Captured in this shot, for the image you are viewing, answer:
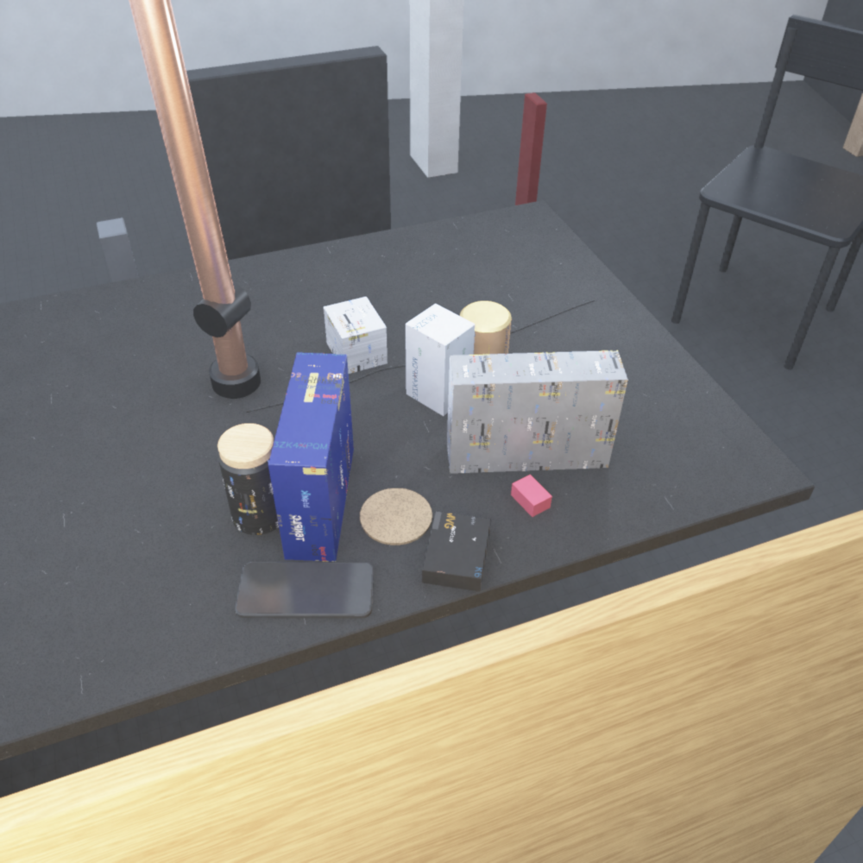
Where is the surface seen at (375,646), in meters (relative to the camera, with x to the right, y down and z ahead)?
(-0.125, 0.484, 1.938)

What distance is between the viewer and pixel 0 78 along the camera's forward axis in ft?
12.323

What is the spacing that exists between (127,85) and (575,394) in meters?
3.502

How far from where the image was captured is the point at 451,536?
1.055 m

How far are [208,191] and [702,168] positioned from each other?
2.998m

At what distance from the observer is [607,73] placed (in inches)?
162.08

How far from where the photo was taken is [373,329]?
1.278m

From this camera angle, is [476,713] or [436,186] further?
[436,186]

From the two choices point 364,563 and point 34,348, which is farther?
point 34,348

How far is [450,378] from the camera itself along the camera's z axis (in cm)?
110.7

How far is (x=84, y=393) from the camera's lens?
50.20 inches

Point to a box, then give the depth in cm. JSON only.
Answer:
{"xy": [356, 334], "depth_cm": 126.9}

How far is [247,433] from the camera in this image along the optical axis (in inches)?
40.26

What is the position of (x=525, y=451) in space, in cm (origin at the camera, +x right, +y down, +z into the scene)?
(12.5, 2.7, 114.6)

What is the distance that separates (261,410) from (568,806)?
70.4cm

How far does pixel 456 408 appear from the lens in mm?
1084

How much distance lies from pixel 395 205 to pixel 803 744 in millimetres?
2757

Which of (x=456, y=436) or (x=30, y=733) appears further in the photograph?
(x=456, y=436)
